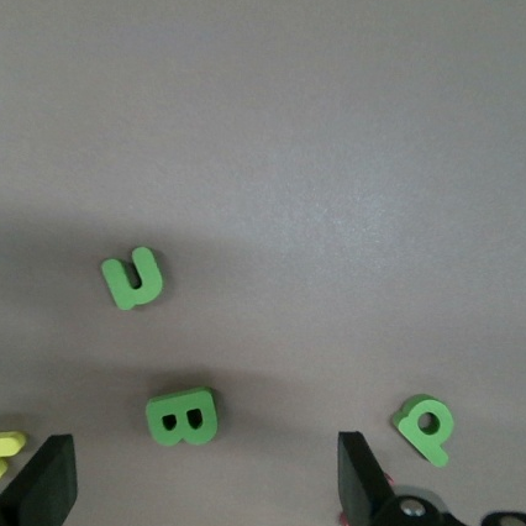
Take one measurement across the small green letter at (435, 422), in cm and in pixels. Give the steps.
Actual size ≈ 2.4 cm
Edge pixels: (413, 445), (449, 409)
Apparent size = sqrt((449 - 413)^2 + (445 - 409)^2) = 51 px
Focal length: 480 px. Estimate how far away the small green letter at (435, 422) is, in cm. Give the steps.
Distance = focal length * actual size / apparent size = 480 * 2.4 / 51 = 22.6 cm
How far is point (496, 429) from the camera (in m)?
0.238
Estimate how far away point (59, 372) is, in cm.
22.1
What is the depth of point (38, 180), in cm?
21.3
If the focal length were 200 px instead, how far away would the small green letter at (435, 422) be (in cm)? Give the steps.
Distance = focal length * actual size / apparent size = 200 * 2.4 / 51 = 9.4 cm
